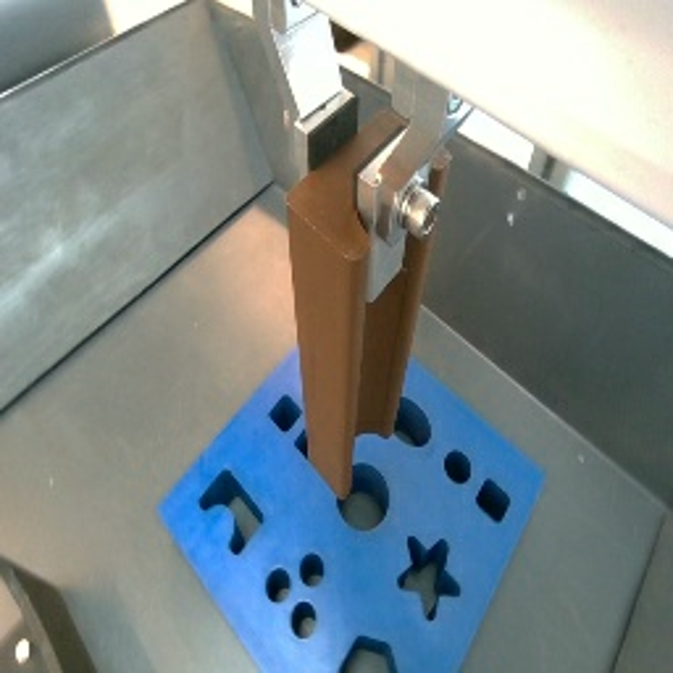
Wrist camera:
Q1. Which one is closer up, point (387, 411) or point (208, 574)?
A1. point (387, 411)

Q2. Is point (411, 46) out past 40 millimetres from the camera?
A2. Yes

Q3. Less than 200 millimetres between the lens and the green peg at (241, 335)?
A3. Not in view

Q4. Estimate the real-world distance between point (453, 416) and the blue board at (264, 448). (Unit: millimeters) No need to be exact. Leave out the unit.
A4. 170

